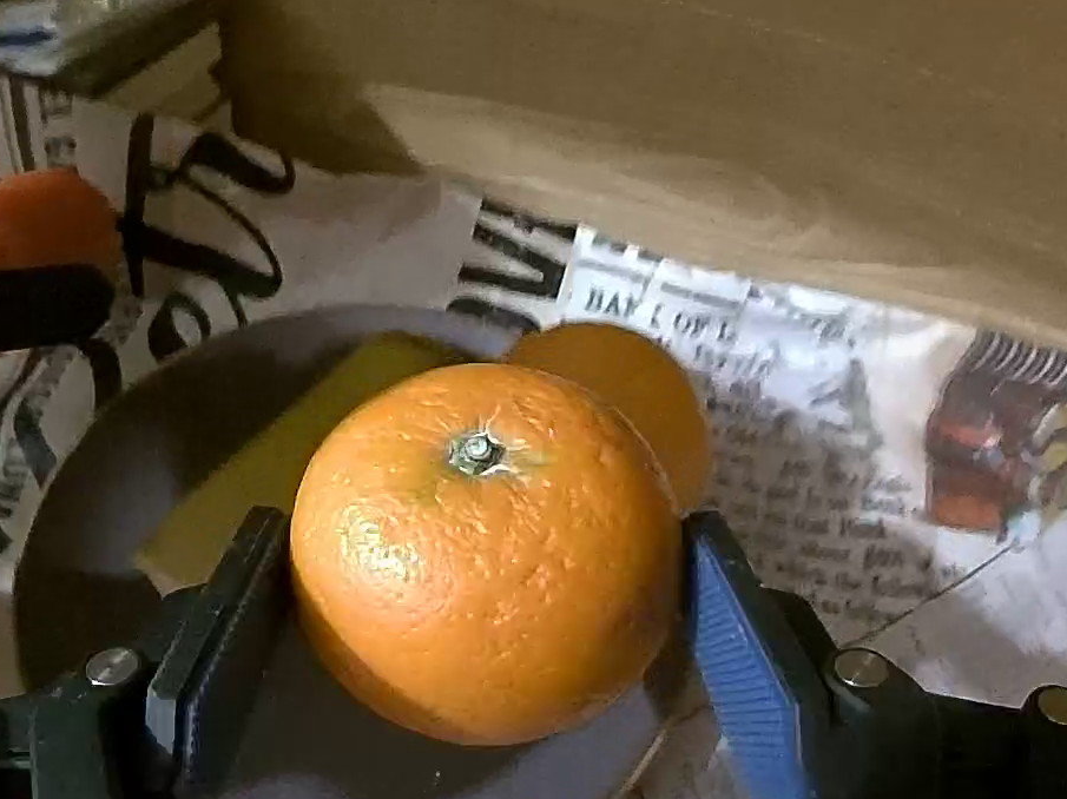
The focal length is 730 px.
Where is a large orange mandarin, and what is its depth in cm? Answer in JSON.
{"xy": [485, 525], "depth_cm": 9.5}
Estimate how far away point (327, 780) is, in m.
0.155
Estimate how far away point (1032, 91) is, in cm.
18.0
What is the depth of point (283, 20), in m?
0.289
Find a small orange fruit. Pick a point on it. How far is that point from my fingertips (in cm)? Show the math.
Where the fingertips would meet: pixel (488, 547), depth ~ 12.9 cm
Small orange fruit: pixel (608, 360), depth ~ 17.9 cm
Ahead = object depth - fingertip depth = 17.9 - 12.9 = 5.0 cm
Right of the fingertips ~ 3.0 cm
Down from the fingertips ~ -3.3 cm
Total distance = sqrt(ahead**2 + right**2 + down**2) = sqrt(5.0**2 + 3.0**2 + (-3.3)**2) = 6.7 cm
